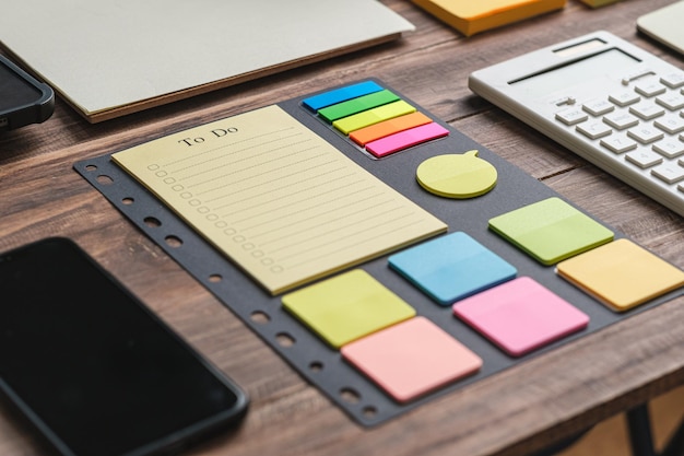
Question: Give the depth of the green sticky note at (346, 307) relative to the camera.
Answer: Close to 0.604 meters.

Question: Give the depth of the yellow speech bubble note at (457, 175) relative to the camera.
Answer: Close to 0.682 meters.

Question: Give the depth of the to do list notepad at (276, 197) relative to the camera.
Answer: Close to 0.663 meters.

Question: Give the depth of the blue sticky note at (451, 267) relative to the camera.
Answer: Close to 0.626 meters.

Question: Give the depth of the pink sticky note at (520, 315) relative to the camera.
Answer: Close to 0.605 meters.

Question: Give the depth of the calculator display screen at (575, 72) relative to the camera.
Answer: Close to 0.752 meters.

